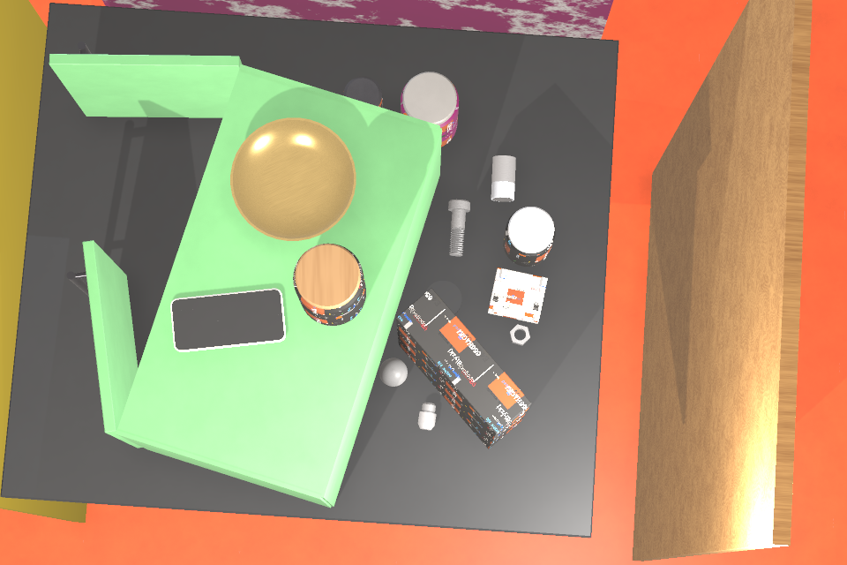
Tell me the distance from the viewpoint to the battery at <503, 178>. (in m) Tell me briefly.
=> Roughly 2.81 m.
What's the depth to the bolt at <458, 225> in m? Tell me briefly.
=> About 2.80 m from the camera.
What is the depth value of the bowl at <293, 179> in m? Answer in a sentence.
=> That's 2.54 m.
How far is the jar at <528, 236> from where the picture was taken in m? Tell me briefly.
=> About 2.71 m.
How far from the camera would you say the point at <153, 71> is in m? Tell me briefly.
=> Estimated at 2.59 m.
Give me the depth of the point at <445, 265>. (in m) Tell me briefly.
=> Around 2.82 m.
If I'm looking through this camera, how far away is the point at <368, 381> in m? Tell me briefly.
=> 2.66 m or so.
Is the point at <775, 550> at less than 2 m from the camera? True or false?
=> false
